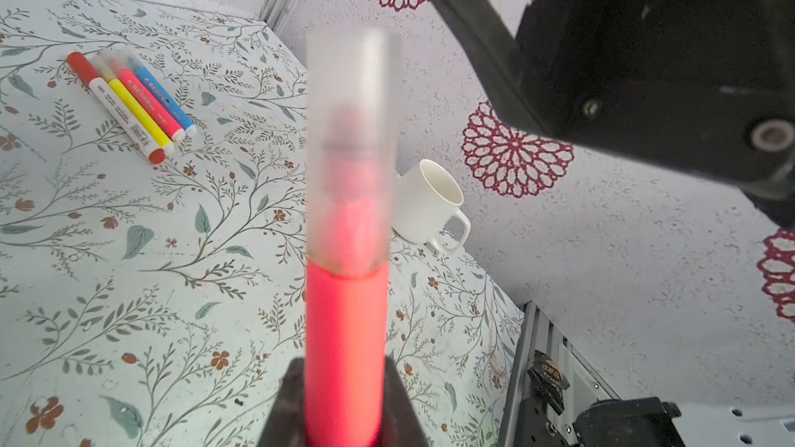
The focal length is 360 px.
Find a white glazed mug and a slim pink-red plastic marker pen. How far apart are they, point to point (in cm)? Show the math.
White glazed mug: at (427, 201), depth ≈ 49.1 cm
Slim pink-red plastic marker pen: at (344, 331), depth ≈ 6.1 cm
Offset across the image ≈ 11.4 cm
Depth offset = 49.1 - 6.1 = 43.0 cm
Straight-line distance = √(offset across the image² + depth offset²) = √(11.4² + 43.0²) = 44.5 cm
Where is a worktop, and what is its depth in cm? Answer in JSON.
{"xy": [1, 271], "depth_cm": 23.5}
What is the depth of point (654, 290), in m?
0.532
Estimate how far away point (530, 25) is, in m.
0.118
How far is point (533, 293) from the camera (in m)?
0.630
